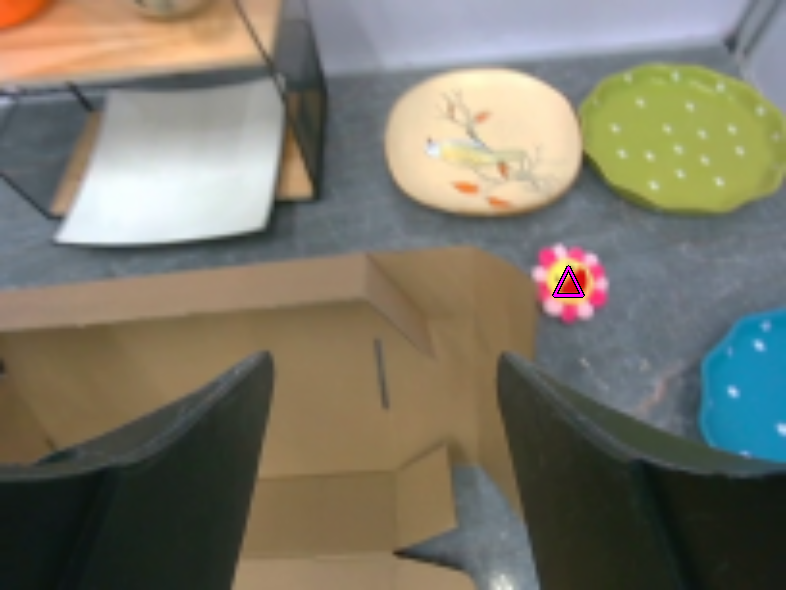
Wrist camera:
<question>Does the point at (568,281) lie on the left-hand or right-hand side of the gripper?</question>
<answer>right</answer>
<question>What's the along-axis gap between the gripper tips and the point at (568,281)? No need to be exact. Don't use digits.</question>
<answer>eight inches</answer>
